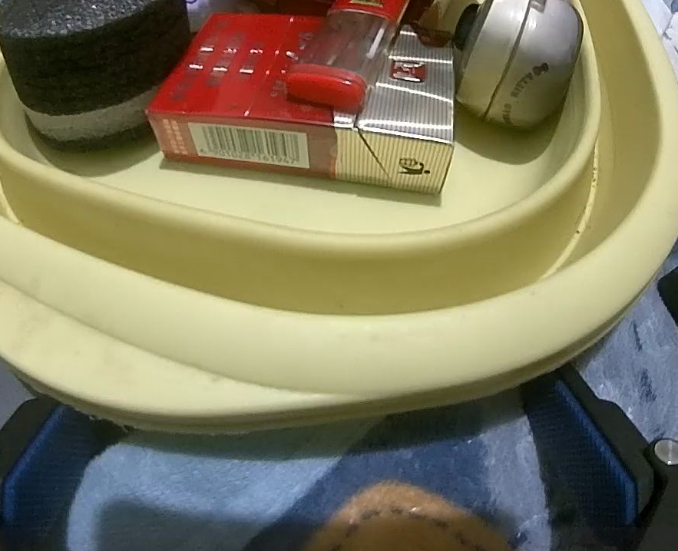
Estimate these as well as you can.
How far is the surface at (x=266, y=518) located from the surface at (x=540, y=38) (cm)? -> Around 12.9 cm
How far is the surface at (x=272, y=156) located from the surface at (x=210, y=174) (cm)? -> Around 1.9 cm
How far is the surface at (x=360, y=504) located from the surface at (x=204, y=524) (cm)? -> Around 3.1 cm
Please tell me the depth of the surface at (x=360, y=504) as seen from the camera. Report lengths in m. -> Around 0.088 m
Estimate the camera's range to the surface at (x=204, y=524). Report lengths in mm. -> Around 84 mm
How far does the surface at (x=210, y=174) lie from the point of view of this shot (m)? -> Around 0.122 m
